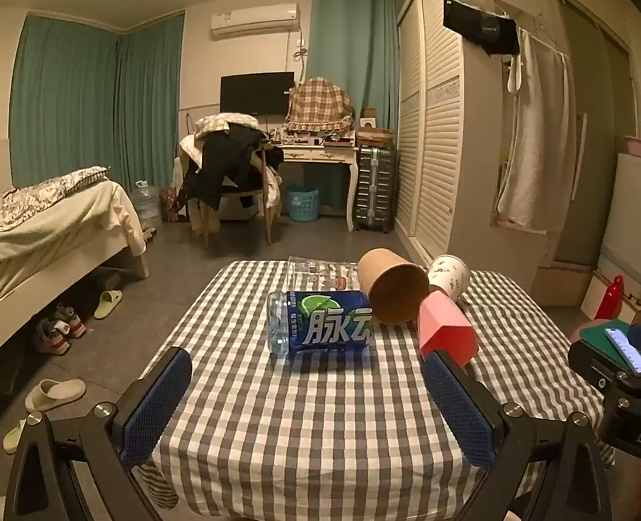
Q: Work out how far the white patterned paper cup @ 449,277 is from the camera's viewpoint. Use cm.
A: About 36.9 centimetres.
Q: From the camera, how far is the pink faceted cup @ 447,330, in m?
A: About 0.258 metres.
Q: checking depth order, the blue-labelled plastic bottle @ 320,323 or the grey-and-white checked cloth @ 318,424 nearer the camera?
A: The grey-and-white checked cloth.
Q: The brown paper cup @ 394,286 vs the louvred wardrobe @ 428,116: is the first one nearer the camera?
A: Yes.
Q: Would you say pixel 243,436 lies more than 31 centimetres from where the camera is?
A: No.
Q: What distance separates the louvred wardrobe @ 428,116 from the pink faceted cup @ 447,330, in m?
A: About 1.769 metres.
